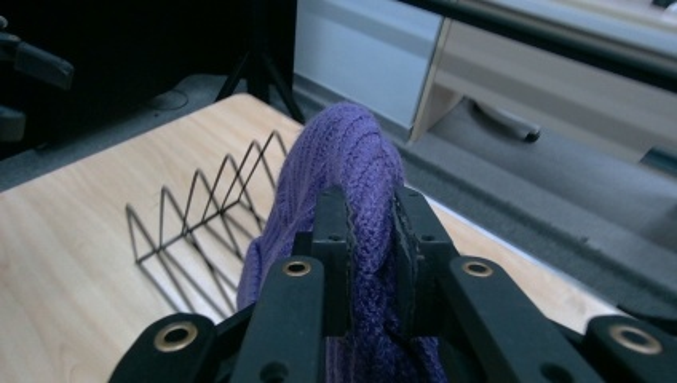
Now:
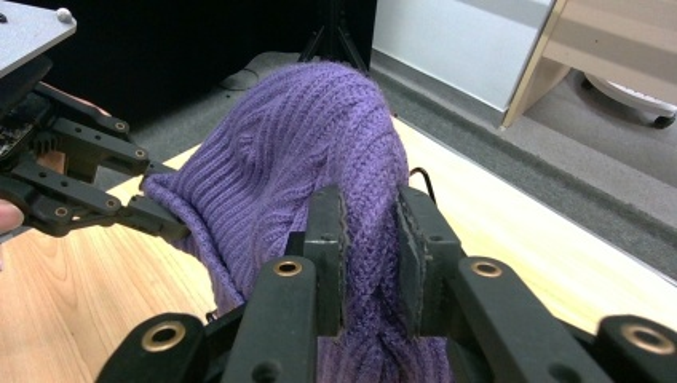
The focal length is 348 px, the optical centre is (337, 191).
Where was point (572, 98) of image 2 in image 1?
[466, 118]
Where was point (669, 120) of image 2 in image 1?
[535, 136]
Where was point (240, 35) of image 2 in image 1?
[168, 58]
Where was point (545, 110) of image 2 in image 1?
[445, 128]
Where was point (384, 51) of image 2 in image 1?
[305, 75]
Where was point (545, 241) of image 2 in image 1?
hidden
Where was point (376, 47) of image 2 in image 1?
[297, 71]
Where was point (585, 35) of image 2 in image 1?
[462, 66]
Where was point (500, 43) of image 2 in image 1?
[401, 71]
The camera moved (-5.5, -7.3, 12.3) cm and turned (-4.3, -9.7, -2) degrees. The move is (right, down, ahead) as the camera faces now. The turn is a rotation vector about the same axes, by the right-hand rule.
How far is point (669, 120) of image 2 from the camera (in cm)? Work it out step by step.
In image 1: (535, 136)
Lens distortion: small
Without the rotation = (535, 136) rotated by (4.3, 9.7, 2) degrees = (629, 109)
Disparity in x = 629 - 669 = -40 px
Pixels from centre = 629 - 337 = 292 px
Depth = (focal length · move right - pixels from centre · move ahead) / disparity = (348 · (-5.5) - 292 · 12.3) / (-40) = (-1914 - 3591.6) / (-40) = -5505.6 / (-40) = 137.6 cm
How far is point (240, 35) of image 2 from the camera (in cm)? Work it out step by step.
In image 1: (168, 58)
Lens distortion: small
Without the rotation = (168, 58) rotated by (4.3, 9.7, 2) degrees = (237, 32)
Disparity in x = 237 - 240 = -3 px, too small to triangulate
Estimated depth ≈ 148.7 cm
